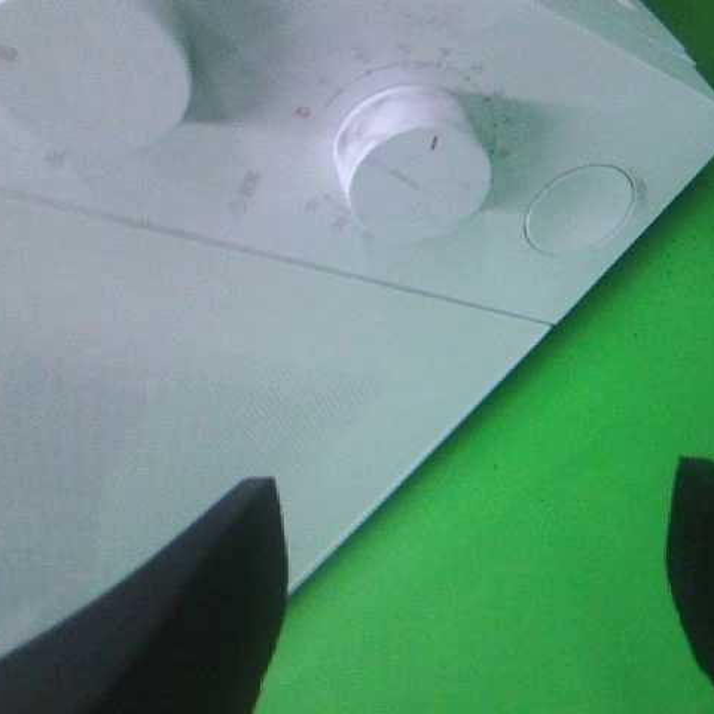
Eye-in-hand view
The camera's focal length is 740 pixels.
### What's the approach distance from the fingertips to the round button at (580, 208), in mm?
approx. 120 millimetres

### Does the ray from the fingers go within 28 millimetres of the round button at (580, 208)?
no

